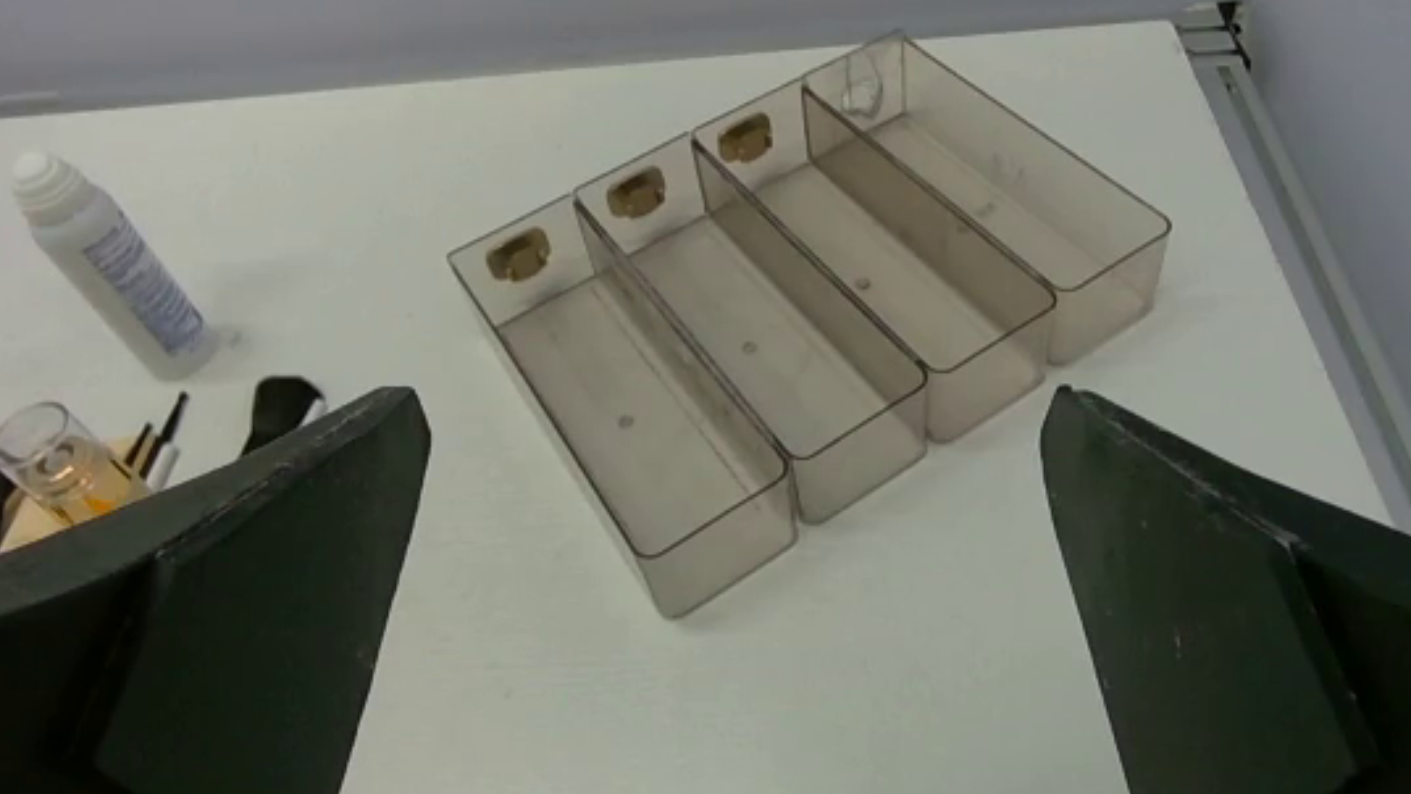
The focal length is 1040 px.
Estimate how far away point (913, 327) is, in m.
0.569
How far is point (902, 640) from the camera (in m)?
0.455
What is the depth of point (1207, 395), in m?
0.518
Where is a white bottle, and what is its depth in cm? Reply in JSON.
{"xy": [80, 222], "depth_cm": 53.6}
